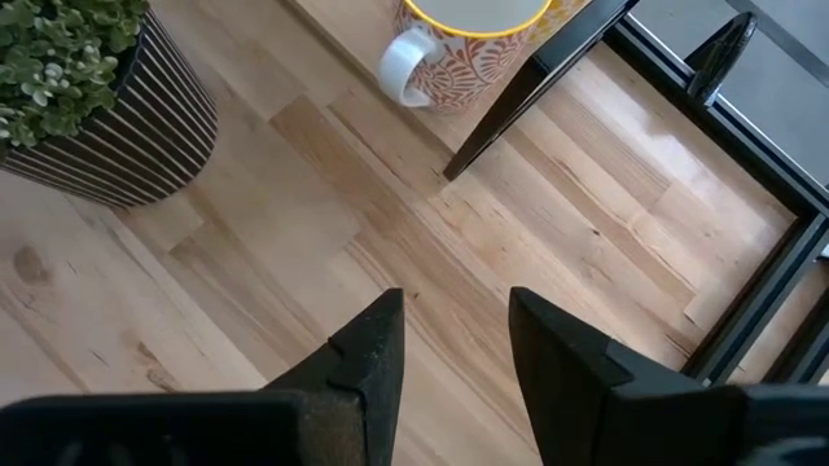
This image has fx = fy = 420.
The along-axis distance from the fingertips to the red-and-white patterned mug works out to 13 centimetres.
